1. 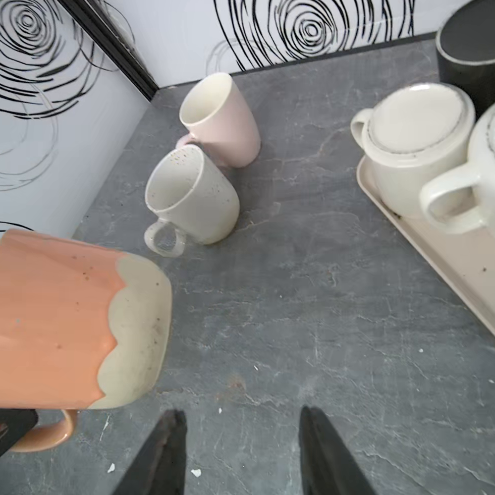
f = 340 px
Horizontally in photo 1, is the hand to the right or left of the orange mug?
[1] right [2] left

[1]

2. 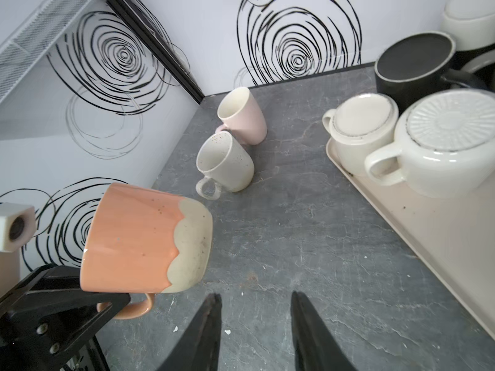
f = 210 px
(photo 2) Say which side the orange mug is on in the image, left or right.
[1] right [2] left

[2]

